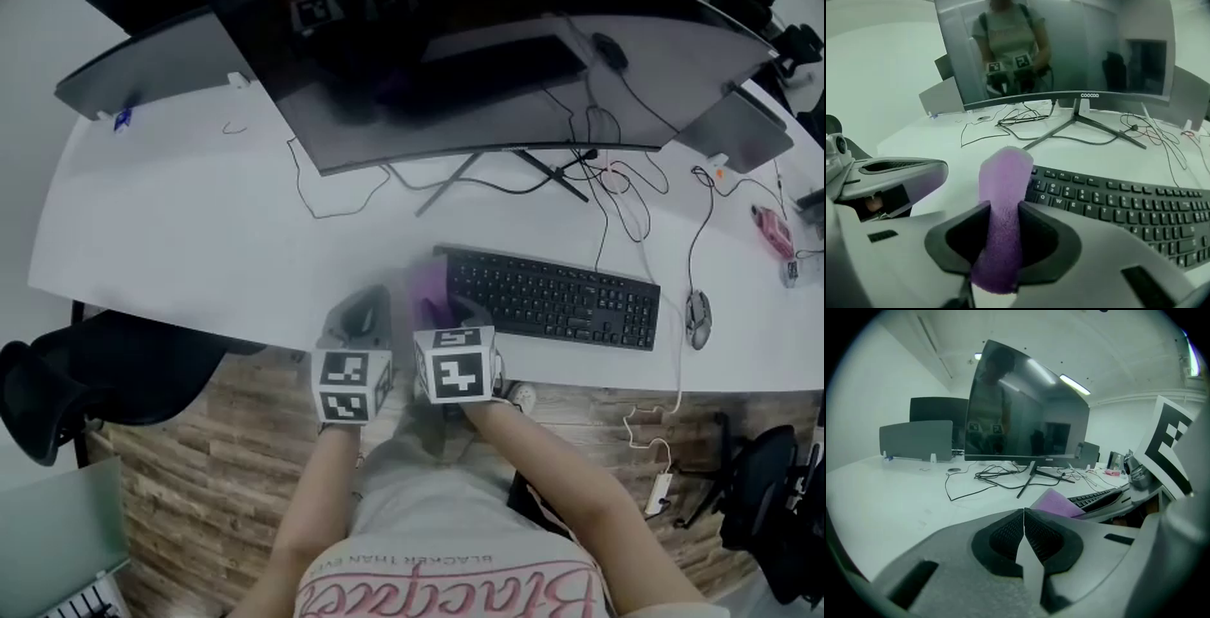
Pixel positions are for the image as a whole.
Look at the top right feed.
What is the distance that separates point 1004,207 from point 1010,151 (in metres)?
0.06

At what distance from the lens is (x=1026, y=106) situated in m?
0.53

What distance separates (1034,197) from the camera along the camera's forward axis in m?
0.14

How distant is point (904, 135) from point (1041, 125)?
0.96 metres

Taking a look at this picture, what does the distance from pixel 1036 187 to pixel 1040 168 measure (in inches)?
1.36

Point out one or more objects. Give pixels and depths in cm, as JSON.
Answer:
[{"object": "purple cloth", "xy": [1003, 208], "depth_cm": 9.4}]

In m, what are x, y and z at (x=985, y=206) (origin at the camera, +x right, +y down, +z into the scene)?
(-0.028, 0.046, 0.089)

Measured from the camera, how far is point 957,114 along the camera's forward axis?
0.67 metres

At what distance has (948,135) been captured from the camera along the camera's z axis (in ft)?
1.34

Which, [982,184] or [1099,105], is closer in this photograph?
[982,184]

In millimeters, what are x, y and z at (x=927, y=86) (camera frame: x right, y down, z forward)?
(-1229, -925, 1056)

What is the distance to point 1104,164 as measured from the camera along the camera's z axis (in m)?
0.20

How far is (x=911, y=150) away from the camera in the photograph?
359 millimetres

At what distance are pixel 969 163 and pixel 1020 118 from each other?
268mm

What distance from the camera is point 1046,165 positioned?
0.22 meters

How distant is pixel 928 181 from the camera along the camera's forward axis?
0.08 metres

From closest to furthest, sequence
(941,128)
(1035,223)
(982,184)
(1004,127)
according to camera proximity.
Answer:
1. (1035,223)
2. (982,184)
3. (1004,127)
4. (941,128)

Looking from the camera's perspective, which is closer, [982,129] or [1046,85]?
[1046,85]
